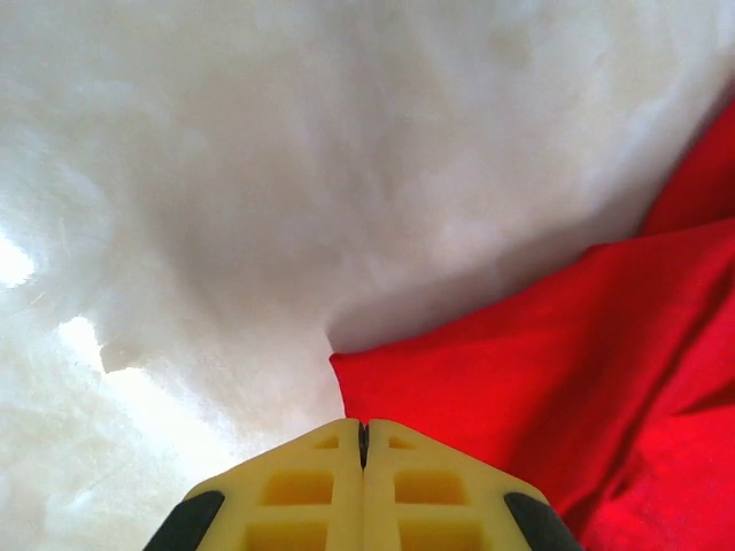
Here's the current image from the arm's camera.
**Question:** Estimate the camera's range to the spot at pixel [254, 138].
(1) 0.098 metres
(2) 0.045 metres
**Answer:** (1)

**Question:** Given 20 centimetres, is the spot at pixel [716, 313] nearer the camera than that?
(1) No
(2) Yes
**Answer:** (2)

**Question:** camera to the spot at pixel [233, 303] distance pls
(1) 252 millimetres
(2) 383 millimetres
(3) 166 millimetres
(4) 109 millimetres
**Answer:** (4)

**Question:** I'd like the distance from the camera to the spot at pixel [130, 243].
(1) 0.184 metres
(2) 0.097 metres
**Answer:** (2)

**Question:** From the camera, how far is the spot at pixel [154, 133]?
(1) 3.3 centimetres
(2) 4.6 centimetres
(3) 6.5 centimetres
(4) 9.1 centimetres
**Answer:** (4)

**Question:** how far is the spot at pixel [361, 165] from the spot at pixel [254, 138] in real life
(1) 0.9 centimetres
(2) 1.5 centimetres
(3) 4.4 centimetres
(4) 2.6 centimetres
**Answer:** (4)

